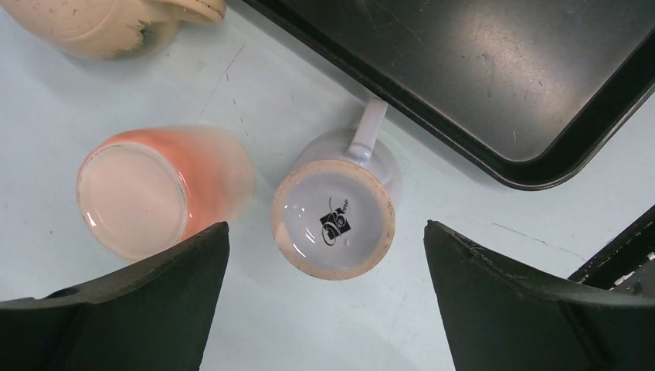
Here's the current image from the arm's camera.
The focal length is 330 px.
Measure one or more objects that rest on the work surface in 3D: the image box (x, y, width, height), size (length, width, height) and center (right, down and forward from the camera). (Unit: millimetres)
- beige ceramic mug: [271, 98, 131, 183]; [84, 74, 96]; [11, -2, 216] mm

